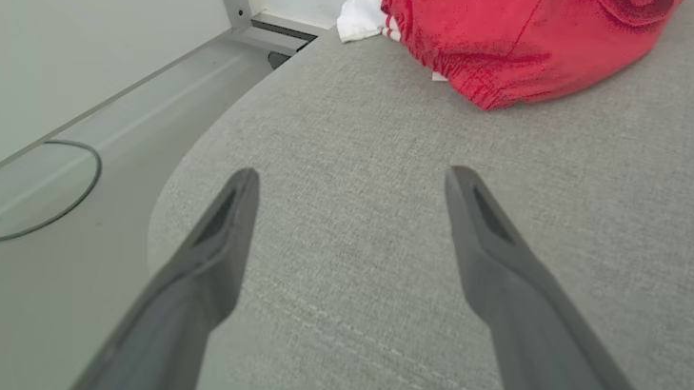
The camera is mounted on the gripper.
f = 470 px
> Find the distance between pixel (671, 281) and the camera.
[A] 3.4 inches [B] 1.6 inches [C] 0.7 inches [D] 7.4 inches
D
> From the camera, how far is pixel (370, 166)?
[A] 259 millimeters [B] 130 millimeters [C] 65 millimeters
A
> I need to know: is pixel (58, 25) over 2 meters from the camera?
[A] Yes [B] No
B
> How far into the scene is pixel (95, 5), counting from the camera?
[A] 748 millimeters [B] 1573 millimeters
A
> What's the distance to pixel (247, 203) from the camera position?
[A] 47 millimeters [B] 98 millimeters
B
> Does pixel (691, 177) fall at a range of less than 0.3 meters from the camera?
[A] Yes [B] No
A
